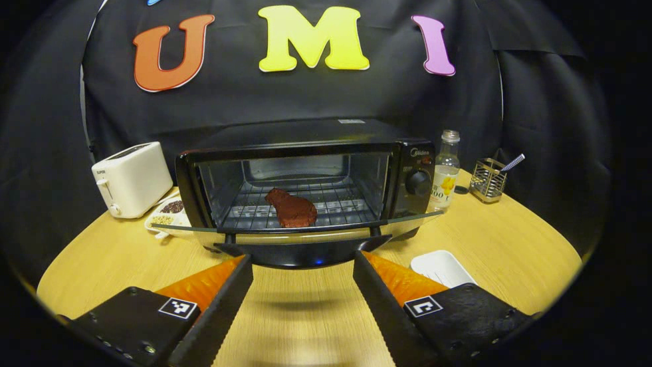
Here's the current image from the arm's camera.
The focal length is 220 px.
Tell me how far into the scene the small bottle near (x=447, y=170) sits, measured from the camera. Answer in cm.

Roughly 35.9 centimeters

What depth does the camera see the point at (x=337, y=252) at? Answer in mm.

Roughly 145 millimeters

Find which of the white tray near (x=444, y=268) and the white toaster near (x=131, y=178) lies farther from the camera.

The white toaster

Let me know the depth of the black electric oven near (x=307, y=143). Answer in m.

Roughly 0.228 meters

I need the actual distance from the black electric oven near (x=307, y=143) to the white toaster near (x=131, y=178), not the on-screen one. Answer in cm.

Roughly 41.5 centimeters

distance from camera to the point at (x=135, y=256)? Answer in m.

Roughly 0.247 meters

